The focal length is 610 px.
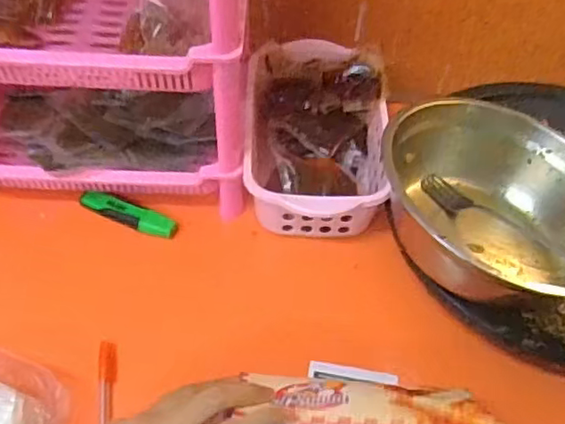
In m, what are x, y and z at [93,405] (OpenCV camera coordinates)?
(-0.152, 0.156, 0.487)

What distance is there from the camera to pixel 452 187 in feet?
1.964

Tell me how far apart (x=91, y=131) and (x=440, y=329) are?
0.404 metres

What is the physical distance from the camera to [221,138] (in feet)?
1.818

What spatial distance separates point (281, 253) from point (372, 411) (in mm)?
259

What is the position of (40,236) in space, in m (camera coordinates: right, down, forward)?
(-0.242, 0.025, 0.618)

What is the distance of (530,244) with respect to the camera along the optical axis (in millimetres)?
572

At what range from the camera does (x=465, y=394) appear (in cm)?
44.2

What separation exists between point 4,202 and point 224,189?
221 millimetres

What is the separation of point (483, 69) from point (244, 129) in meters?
0.403

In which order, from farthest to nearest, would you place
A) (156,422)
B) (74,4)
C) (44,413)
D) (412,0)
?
(412,0)
(74,4)
(44,413)
(156,422)

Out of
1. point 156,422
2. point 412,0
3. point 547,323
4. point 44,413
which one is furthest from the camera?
point 412,0

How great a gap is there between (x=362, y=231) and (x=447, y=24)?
31.9cm

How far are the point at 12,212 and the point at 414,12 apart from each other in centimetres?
51.3

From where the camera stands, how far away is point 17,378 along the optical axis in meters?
0.457

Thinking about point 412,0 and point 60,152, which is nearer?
point 60,152

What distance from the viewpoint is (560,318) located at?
1.740 feet

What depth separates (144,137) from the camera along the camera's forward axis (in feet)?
2.060

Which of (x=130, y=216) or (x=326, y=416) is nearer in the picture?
(x=326, y=416)

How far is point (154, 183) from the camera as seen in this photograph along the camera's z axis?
0.598 m

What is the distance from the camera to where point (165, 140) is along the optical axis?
2.063 ft

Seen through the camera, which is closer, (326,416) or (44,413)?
(326,416)

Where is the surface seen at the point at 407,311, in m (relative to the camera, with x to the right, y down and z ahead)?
(0.130, 0.103, 0.627)
